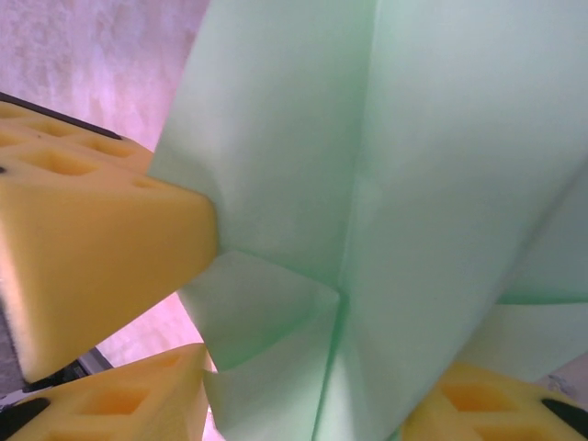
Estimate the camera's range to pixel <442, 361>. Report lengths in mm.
68 mm.
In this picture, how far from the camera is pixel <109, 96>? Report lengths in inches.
9.2 in.
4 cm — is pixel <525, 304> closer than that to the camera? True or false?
False.
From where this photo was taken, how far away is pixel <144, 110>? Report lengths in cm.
20.4 cm.
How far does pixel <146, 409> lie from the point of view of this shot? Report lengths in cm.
6.1 cm.
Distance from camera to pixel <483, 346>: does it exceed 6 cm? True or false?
True.
